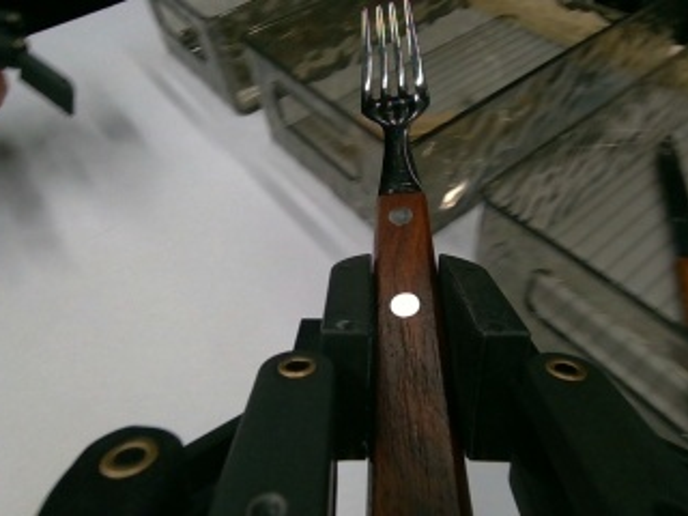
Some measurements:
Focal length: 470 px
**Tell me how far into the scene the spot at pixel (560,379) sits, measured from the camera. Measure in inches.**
2.4 inches

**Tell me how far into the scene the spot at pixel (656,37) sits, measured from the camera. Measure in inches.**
11.5 inches

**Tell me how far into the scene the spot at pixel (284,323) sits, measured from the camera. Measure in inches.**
9.7 inches

